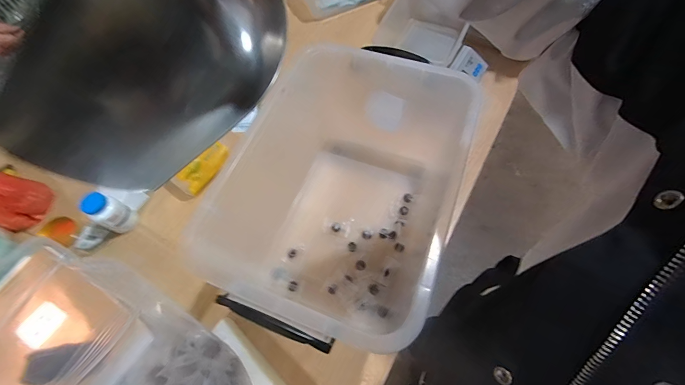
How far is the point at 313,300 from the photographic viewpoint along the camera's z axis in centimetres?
57.6

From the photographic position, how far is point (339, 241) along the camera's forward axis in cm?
63.0

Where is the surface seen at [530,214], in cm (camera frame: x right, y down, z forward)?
(82.1, 9.8, 136.9)

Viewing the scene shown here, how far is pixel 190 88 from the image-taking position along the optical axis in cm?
20.5

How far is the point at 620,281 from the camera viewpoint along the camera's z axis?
0.149m

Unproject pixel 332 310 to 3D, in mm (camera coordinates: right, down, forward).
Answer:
(-18, 214, 568)

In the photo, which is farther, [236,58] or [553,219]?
[553,219]

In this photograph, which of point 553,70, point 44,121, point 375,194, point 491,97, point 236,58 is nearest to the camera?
point 44,121

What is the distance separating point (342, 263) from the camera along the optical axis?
60.4 cm

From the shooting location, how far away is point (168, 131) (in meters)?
0.207

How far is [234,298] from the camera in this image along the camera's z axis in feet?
1.234

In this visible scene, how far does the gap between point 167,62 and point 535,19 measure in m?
0.247

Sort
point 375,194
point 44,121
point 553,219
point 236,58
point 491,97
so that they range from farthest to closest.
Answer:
point 553,219, point 491,97, point 375,194, point 236,58, point 44,121

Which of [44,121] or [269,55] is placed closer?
[44,121]

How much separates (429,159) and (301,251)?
0.337 metres

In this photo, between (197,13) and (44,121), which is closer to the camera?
(44,121)

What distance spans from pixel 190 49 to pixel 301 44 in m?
0.943

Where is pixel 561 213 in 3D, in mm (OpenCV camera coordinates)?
(940, 90, 1344)

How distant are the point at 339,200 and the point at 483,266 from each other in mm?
878

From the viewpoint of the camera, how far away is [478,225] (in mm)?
1351

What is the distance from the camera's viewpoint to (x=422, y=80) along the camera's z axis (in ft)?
1.779

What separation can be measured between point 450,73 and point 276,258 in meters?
0.455

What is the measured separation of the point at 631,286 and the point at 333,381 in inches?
20.26
